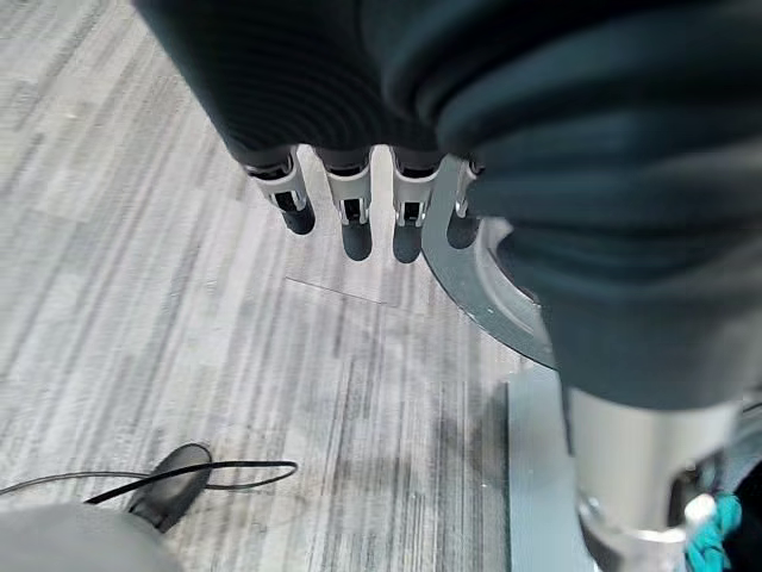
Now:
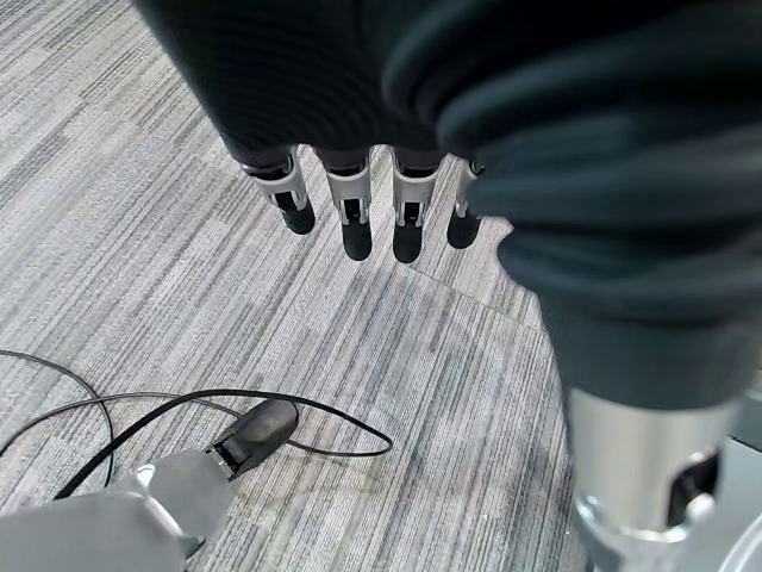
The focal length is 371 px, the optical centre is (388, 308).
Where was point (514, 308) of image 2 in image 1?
[403, 299]
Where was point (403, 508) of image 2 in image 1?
[337, 513]
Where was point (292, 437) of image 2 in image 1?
[210, 482]
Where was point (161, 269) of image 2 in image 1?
[13, 342]
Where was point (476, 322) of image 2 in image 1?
[372, 320]
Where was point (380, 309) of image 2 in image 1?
[277, 329]
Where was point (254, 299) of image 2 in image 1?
[133, 350]
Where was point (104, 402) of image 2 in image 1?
out of view
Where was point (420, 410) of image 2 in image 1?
[337, 416]
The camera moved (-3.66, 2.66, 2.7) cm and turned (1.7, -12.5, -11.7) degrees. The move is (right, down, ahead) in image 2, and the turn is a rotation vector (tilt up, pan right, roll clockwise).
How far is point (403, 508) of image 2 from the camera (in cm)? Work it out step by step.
In image 1: (337, 513)
Lens distortion: small
Corrected for the turn = (337, 513) rotated by (-1.7, 12.5, 11.7) degrees = (376, 517)
Parallax in x = 376 − 403 = -27 px
Pixels from centre = 376 − 388 = -12 px
Depth = (focal length × move right − pixels from centre × move ahead) ÷ parallax = (371 × (-3.66) − (-12) × 2.7) ÷ (-27) = (-1357.86 − (-32.4)) ÷ (-27) = -1325.46 ÷ (-27) = 49.1 cm
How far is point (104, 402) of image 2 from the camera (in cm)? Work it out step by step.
In image 1: out of view, so can't triangulate
Estimated depth ≈ 44.4 cm
